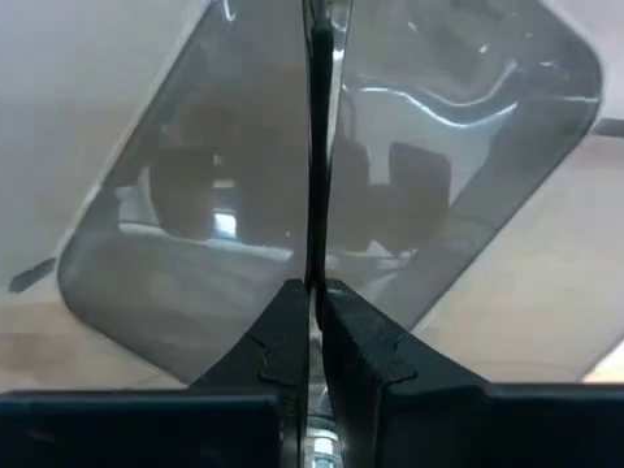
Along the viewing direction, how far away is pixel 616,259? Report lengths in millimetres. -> 157 millimetres
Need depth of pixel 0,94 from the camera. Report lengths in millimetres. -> 130 millimetres
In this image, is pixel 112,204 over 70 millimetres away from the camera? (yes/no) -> yes
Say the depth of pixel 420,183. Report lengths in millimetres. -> 145 millimetres
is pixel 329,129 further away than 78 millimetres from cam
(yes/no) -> yes
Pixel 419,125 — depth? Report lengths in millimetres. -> 139 millimetres
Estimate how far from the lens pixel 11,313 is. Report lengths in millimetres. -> 153 millimetres
